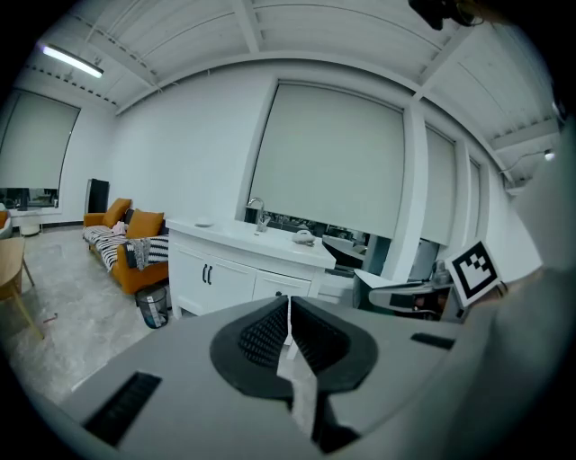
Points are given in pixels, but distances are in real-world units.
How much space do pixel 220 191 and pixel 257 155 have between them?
54.1 centimetres

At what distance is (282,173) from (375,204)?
3.303ft

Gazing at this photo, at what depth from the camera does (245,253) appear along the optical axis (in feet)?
2.28

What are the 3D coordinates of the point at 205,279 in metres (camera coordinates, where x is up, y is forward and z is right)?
(-0.299, 0.722, -0.495)

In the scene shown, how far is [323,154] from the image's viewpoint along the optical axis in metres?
1.25

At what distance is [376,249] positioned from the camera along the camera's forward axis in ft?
5.08

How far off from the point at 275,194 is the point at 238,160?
0.49 metres

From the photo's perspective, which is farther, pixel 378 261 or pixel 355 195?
pixel 378 261

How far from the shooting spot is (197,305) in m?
0.76

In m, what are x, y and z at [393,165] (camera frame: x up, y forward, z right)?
(0.713, 1.186, 1.163)

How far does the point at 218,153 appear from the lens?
1151mm

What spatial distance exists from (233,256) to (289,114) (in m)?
1.56

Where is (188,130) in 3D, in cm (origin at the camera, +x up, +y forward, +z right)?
(117.7, 116.9, -116.4)

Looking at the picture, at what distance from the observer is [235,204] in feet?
3.83

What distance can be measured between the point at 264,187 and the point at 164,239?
1.06 m

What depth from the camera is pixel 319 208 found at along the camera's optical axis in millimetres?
1296

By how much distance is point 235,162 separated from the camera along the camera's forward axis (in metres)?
1.14

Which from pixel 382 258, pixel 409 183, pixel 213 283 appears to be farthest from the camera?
pixel 382 258

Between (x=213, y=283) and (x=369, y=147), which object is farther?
(x=369, y=147)

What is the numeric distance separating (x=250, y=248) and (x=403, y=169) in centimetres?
175.5

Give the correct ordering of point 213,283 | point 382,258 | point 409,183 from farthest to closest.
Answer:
point 382,258
point 409,183
point 213,283

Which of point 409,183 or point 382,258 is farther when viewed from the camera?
point 382,258

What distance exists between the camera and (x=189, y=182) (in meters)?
1.20
